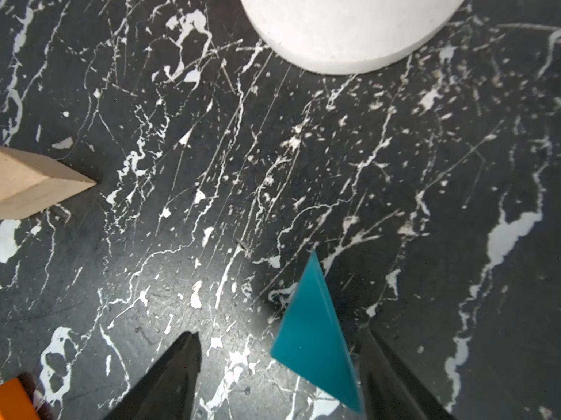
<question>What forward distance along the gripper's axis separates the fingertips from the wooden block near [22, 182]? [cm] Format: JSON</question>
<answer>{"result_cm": 5.0}</answer>
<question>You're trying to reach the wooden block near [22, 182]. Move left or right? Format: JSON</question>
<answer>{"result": "left"}</answer>
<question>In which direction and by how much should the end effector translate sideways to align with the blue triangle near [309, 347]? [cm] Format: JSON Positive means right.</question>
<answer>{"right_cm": 1.1}</answer>
